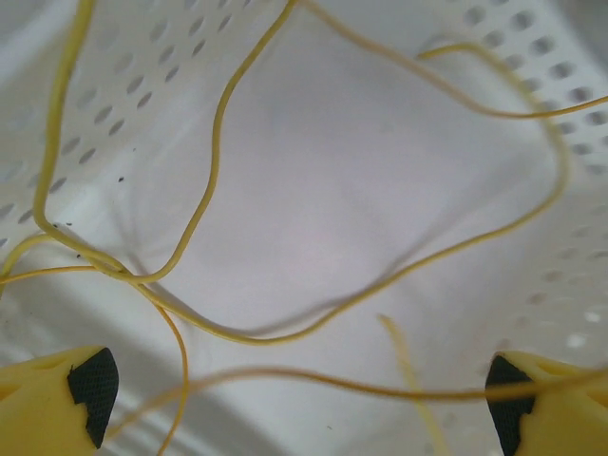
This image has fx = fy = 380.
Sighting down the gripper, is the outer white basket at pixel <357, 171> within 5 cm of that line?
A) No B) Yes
B) Yes
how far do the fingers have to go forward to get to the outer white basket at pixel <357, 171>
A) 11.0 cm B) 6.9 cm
A) 11.0 cm
